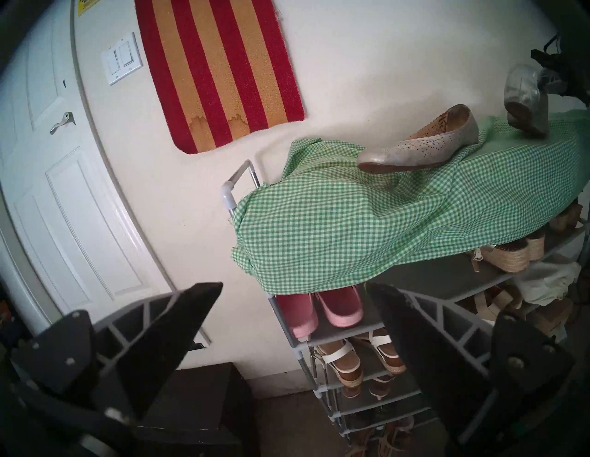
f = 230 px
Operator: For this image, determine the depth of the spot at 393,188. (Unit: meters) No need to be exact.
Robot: I'd say 0.36 m.
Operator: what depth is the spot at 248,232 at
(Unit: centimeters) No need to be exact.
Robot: Estimated at 30 cm.
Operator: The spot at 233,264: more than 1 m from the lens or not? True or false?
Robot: False.
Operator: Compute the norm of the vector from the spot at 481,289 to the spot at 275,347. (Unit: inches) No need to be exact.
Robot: ~29 in
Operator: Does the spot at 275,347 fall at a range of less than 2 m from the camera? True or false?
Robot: True.
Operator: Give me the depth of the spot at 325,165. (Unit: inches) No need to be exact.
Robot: Close to 14 in.
